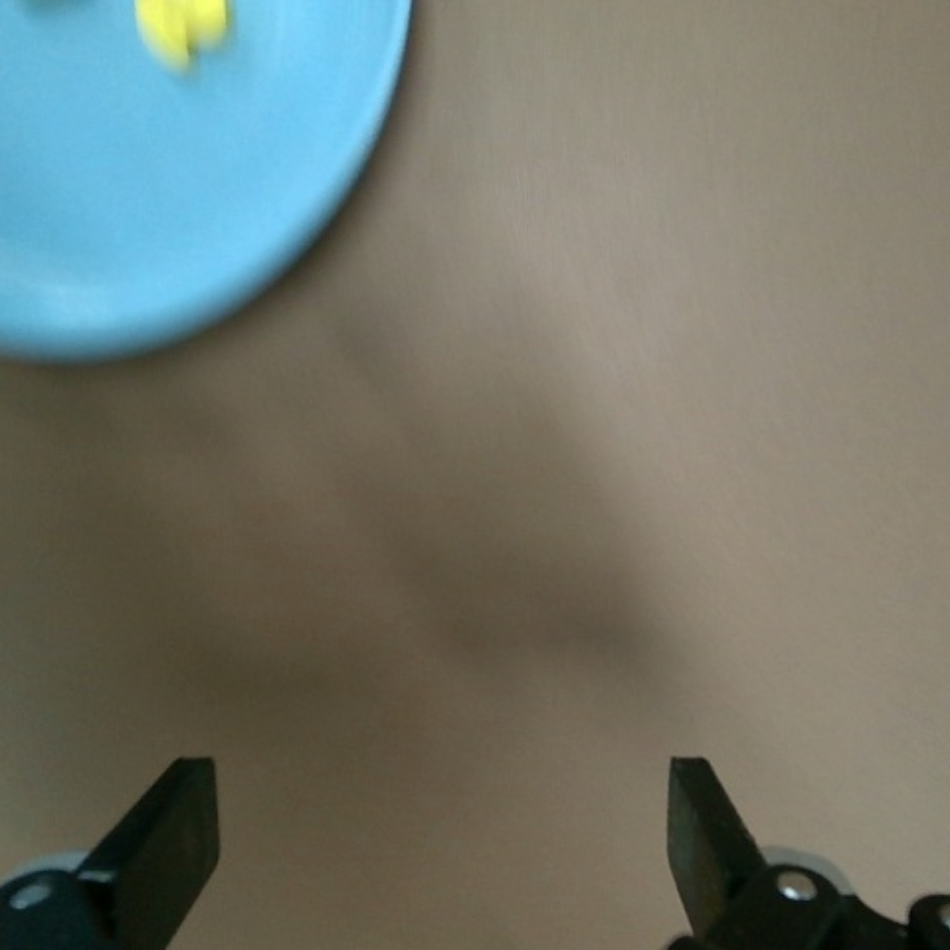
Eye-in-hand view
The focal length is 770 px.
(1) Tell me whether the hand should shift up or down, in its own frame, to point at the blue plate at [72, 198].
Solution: up
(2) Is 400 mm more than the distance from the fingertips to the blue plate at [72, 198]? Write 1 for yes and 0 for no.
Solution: 1
